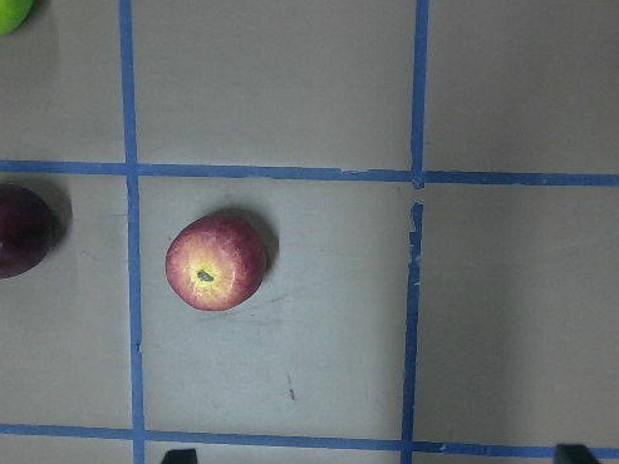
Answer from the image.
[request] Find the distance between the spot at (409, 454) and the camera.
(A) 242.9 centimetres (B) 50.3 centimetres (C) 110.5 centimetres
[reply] (B) 50.3 centimetres
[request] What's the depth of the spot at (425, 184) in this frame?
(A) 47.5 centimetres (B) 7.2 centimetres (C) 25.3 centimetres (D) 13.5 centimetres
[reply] (A) 47.5 centimetres
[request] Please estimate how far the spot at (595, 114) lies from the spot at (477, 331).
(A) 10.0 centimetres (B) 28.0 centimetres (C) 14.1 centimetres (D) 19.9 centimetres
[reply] (D) 19.9 centimetres
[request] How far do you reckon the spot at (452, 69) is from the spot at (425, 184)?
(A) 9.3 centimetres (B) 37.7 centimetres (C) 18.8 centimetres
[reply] (A) 9.3 centimetres
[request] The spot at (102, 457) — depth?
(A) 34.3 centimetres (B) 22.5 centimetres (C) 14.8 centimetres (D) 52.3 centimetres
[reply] (D) 52.3 centimetres
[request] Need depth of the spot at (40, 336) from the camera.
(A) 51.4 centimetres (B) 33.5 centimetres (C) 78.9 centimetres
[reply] (A) 51.4 centimetres
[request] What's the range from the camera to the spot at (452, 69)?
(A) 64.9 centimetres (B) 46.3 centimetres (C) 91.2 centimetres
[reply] (B) 46.3 centimetres
